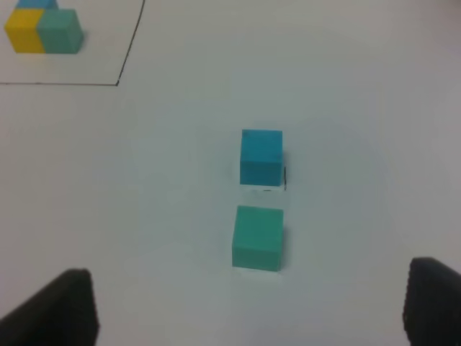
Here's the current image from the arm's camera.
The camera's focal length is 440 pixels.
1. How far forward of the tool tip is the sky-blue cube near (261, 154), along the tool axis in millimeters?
About 292 mm.
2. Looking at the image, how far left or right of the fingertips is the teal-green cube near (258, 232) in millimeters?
Right by 26 mm.
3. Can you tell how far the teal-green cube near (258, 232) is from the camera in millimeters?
About 370 mm.
